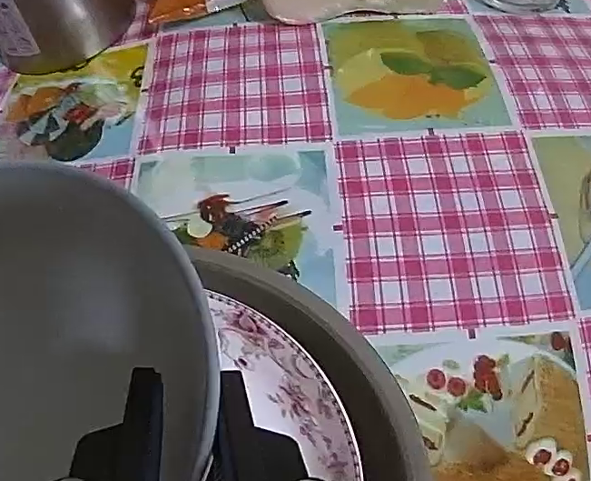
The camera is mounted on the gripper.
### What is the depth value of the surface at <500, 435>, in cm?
Depth: 24.2cm.

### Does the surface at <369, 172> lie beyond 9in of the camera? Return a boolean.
True

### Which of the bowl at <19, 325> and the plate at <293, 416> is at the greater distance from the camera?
The plate, I'd say.

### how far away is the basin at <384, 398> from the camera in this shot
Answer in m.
Looks like 0.196m.

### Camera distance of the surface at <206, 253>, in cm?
The camera is 23.2cm from the surface at <206, 253>.

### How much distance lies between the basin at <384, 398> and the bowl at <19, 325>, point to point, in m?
Looks like 0.127m.

